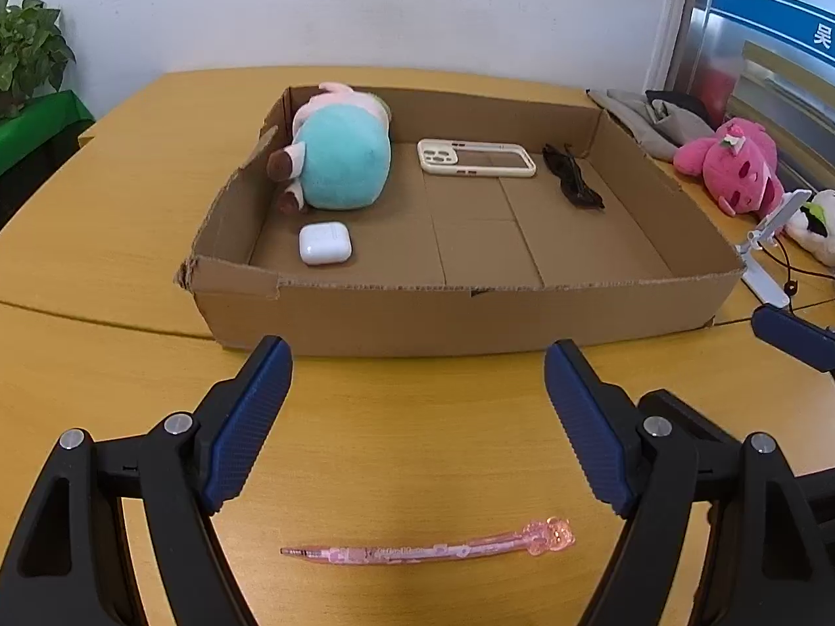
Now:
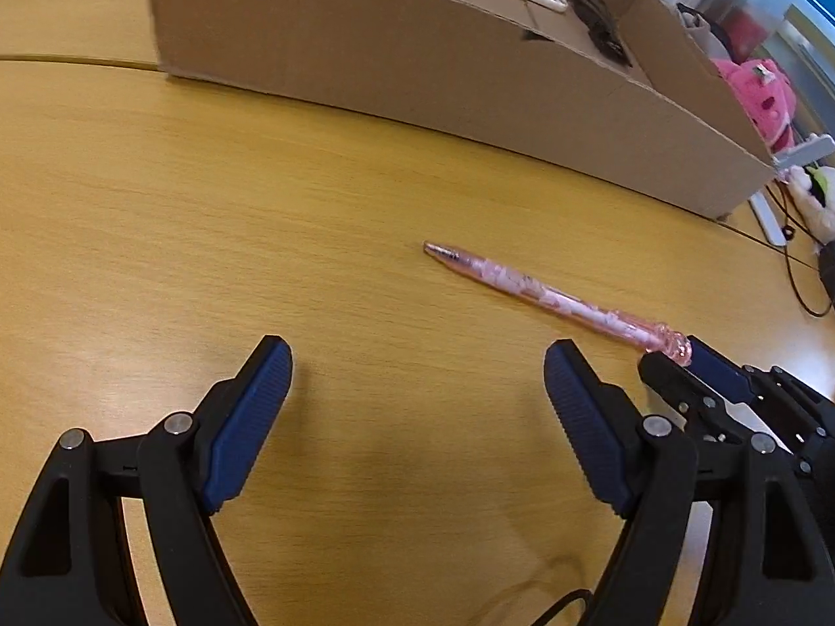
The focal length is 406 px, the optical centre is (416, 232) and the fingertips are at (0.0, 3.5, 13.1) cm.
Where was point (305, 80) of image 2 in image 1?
[323, 346]
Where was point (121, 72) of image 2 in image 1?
[182, 341]
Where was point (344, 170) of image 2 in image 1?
[359, 407]
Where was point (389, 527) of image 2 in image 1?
out of view
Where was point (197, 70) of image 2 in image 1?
[244, 344]
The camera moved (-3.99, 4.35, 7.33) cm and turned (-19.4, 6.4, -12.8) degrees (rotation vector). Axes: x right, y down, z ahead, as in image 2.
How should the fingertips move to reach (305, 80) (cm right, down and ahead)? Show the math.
In image 1: (323, 346)
Lens distortion: too large to triangulate
Estimated depth ≈ 17.9 cm
Right of the camera ≈ -5.3 cm
Down from the camera ≈ -7.2 cm
Offset = (right, down, depth) − fingertips = (-5.3, -7.2, 17.9) − (0.0, 3.5, 13.1) = (-5.3, -10.7, 4.8) cm
Between the fingers? no
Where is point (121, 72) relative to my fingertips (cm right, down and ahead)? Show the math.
In image 1: (182, 341)
Lens distortion: too large to triangulate
Estimated depth ≈ 17.1 cm
Right of the camera ≈ -16.8 cm
Down from the camera ≈ -9.0 cm
Offset = (right, down, depth) − fingertips = (-16.8, -9.0, 17.1) − (0.0, 3.5, 13.1) = (-16.8, -12.5, 4.0) cm
Between the fingers? no
